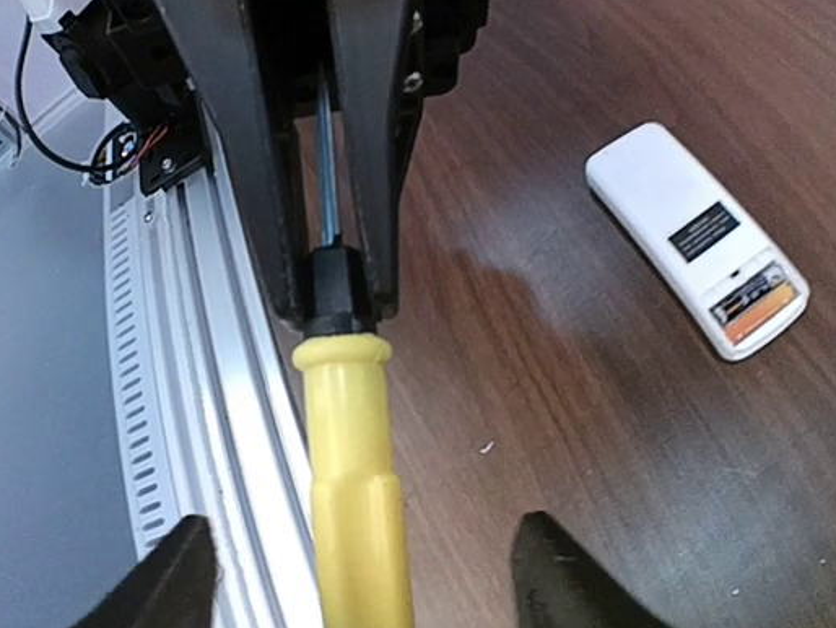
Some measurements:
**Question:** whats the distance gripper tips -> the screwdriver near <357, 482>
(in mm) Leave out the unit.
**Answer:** 16

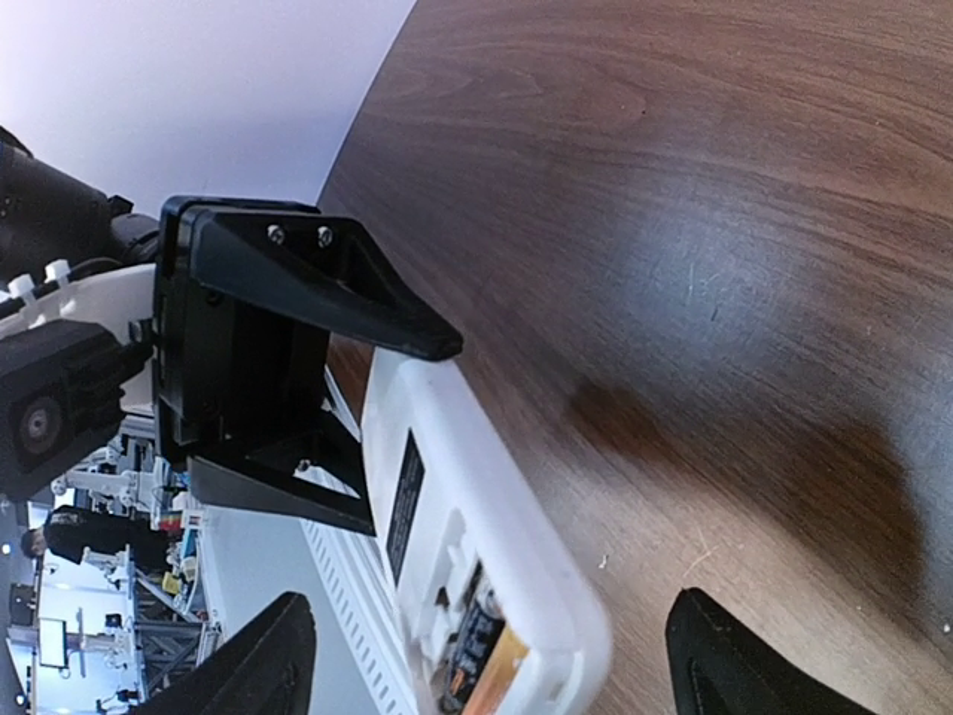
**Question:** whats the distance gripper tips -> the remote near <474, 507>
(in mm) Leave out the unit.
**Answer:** 34

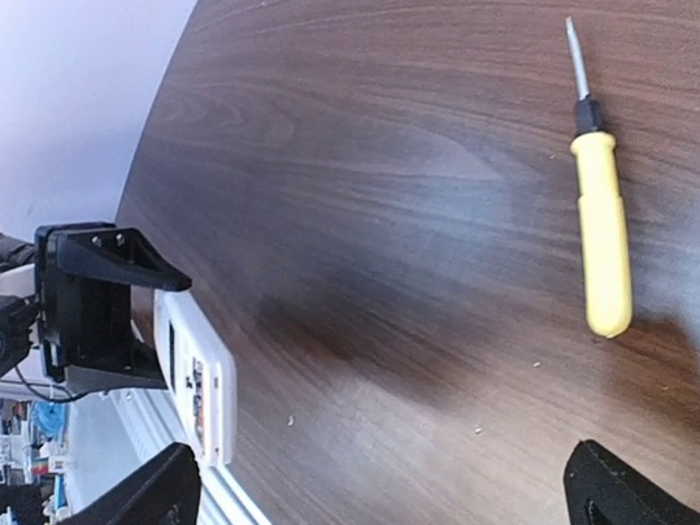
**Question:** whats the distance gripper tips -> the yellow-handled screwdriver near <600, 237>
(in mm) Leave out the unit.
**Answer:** 121

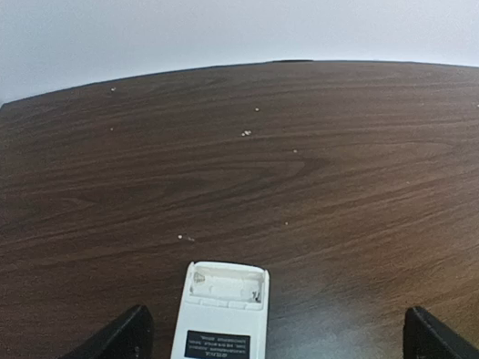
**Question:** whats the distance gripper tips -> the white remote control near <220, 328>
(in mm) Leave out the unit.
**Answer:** 83

